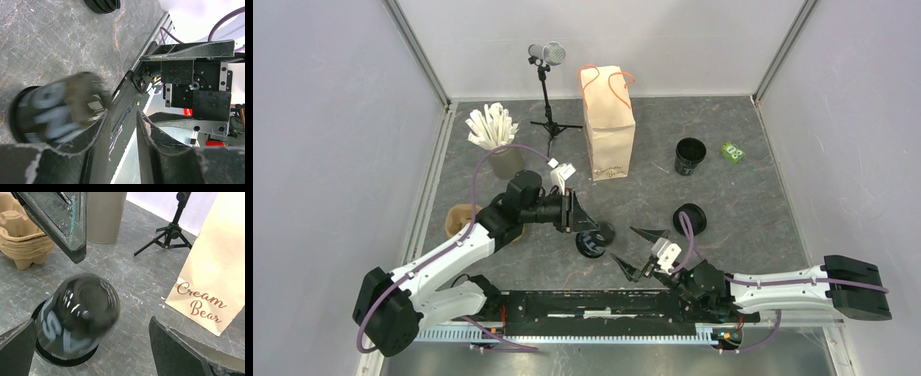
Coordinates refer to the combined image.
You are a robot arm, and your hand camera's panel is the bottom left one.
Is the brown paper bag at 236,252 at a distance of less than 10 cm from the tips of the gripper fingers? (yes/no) No.
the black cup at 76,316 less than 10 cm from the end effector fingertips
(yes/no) Yes.
